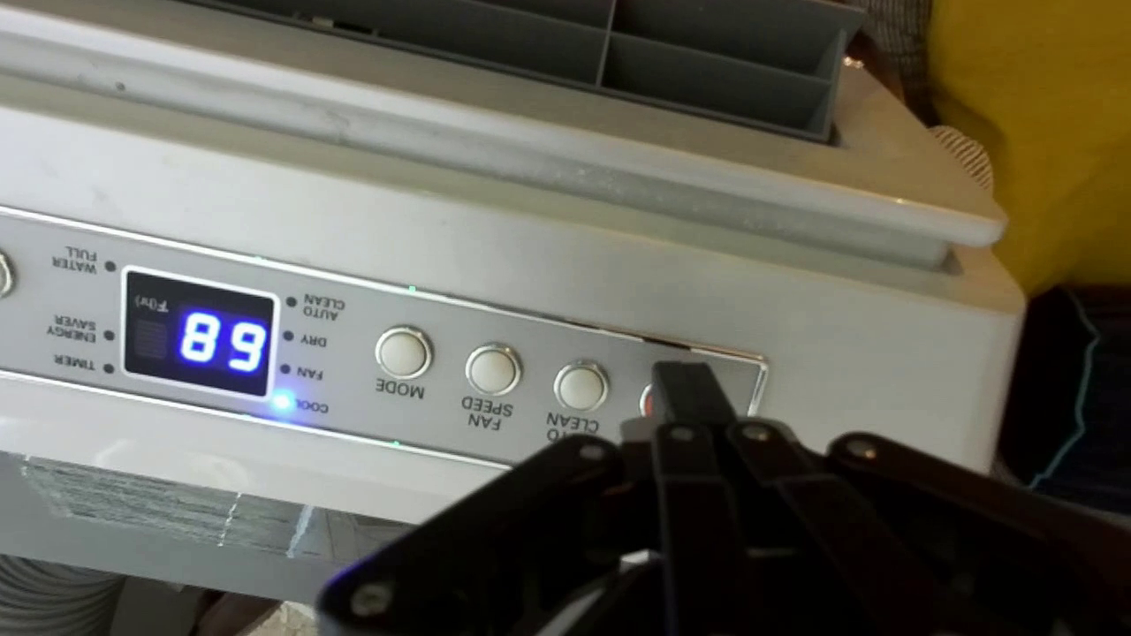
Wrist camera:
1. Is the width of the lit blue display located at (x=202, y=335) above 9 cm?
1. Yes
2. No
2. No
